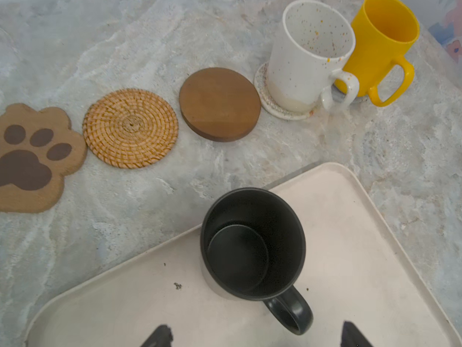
If I'm the end effector, what's the offset to the paw-shaped coaster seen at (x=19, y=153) from my fingertips?
A. 25 cm to the left, 1 cm up and 20 cm forward
B. 25 cm to the right, 1 cm up and 20 cm forward
-> A.
how much to move the arm left or right and up or down so it lines up with the cream woven round
A. 14 cm to the left and 2 cm up
B. 14 cm to the left and 2 cm down
C. 14 cm to the right and 2 cm down
D. 14 cm to the right and 2 cm up
-> A.
The dark wooden disc seen at (x=218, y=99) on the left side of the tool?
A. No
B. Yes
-> B.
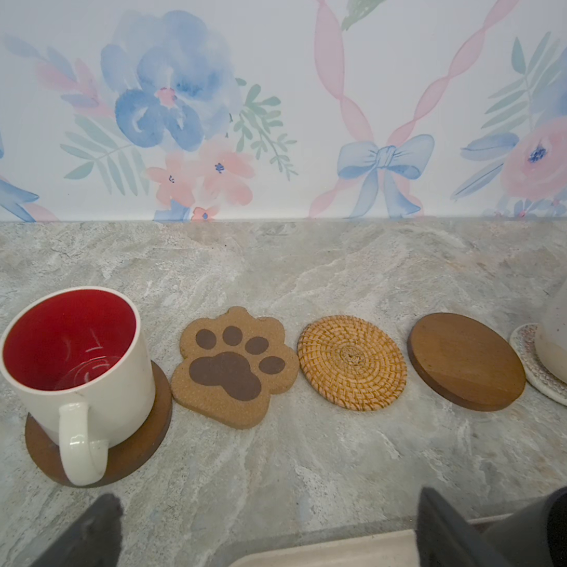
The cream woven coaster seen at (x=351, y=362) on the left side of the tool?
A. No
B. Yes
-> A.
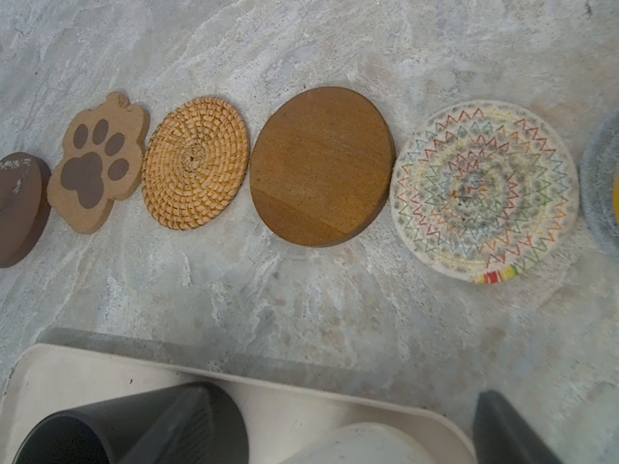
The tray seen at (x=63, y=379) on the left side of the tool?
A. No
B. Yes
-> B.
